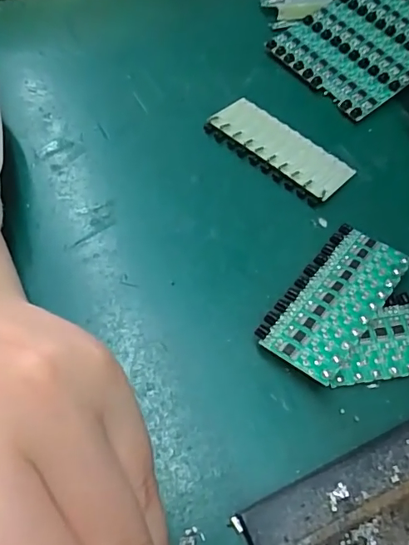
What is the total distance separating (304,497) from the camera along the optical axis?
0.166 meters

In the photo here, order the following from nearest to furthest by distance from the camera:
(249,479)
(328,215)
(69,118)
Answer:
(249,479) → (328,215) → (69,118)

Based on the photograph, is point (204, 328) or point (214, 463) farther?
point (204, 328)

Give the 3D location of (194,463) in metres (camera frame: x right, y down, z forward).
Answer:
(-0.004, 0.073, 0.181)

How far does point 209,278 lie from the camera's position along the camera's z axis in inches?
8.70

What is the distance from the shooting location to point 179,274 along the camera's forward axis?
222 millimetres

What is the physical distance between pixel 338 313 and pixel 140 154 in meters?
0.135

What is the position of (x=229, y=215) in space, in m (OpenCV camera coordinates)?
(0.012, -0.028, 0.239)

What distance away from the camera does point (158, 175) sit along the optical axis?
252 mm

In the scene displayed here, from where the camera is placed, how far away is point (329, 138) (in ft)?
0.887

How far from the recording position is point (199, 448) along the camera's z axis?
18.4 cm

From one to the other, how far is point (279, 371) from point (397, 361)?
2.00 inches

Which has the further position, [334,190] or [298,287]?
[334,190]

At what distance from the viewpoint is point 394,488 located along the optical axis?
168mm

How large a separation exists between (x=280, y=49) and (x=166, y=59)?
0.234 feet

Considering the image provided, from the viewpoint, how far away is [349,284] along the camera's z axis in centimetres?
21.3

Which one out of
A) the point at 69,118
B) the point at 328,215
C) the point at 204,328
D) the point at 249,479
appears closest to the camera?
the point at 249,479

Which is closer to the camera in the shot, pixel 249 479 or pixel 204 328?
pixel 249 479

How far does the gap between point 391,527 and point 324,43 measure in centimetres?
26.8

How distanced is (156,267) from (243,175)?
73 mm

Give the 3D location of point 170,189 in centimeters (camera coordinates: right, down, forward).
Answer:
(-1.8, -4.2, 24.8)

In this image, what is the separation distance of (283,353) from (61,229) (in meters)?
0.120

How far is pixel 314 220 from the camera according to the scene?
0.793 feet
